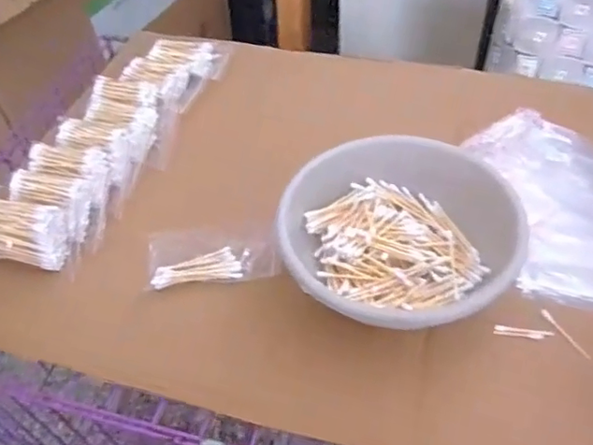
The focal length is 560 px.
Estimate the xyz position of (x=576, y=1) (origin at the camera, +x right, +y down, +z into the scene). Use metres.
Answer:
(0.399, -0.315, 0.792)

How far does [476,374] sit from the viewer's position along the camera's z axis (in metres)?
0.49

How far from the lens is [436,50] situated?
1240mm

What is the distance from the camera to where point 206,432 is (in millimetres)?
1001

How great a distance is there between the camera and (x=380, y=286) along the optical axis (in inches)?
17.98

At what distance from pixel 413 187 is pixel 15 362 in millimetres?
890

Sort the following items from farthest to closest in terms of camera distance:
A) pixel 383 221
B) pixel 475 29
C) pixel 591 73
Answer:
pixel 475 29
pixel 591 73
pixel 383 221

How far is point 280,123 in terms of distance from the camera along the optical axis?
726 millimetres

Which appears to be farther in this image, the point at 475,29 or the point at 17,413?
the point at 475,29

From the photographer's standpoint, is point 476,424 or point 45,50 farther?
point 45,50

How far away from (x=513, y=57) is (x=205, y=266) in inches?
25.96

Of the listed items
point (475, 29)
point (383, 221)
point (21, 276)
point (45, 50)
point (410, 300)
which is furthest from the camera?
point (475, 29)

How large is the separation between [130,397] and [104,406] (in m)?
0.05

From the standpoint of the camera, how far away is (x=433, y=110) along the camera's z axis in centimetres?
72.7

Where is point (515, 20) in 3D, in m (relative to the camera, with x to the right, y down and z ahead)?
(0.336, -0.310, 0.850)

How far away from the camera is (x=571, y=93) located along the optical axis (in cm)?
65.1

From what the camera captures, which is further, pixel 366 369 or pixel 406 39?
pixel 406 39

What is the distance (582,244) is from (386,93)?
1.116 feet

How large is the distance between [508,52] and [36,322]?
781 mm

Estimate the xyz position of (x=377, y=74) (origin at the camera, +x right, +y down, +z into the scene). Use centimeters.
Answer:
(10.6, -19.4, 72.5)

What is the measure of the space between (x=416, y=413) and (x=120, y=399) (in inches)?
26.10

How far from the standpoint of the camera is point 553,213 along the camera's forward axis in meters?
0.50

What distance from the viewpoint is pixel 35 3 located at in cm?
86.3
